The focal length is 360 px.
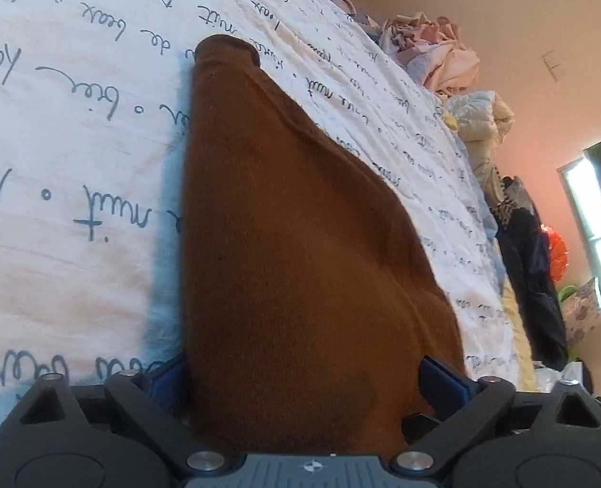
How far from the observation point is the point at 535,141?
68.46 inches

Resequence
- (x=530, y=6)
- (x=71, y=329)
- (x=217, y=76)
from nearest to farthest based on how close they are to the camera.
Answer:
1. (x=71, y=329)
2. (x=217, y=76)
3. (x=530, y=6)

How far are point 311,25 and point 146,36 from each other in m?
0.26

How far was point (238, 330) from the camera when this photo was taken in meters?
0.12

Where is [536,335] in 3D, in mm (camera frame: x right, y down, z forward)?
(703, 258, 868)

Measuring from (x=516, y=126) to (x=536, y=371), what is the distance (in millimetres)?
1653

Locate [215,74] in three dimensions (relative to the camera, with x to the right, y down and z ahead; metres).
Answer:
(-0.050, -0.101, 0.190)

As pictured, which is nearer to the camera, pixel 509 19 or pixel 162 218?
pixel 162 218

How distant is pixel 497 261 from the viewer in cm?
57.1

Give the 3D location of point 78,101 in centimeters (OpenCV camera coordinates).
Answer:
(-10.7, -7.2, 13.9)

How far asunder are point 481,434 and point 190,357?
98 mm

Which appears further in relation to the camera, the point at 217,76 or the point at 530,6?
the point at 530,6

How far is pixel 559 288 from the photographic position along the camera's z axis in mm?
1992

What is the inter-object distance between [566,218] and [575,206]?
0.11 metres

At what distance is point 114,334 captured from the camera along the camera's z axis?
11.7 centimetres

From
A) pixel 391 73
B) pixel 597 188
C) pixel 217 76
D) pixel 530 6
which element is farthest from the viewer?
pixel 597 188

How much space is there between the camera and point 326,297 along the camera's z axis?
15.6 cm

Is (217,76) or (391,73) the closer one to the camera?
(217,76)

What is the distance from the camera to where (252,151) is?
17.2 cm

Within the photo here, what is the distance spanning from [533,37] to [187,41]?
84.32 inches

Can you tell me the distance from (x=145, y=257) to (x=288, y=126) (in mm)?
114

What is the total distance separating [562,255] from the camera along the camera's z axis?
4.072ft

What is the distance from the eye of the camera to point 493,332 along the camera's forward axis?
1.358 feet
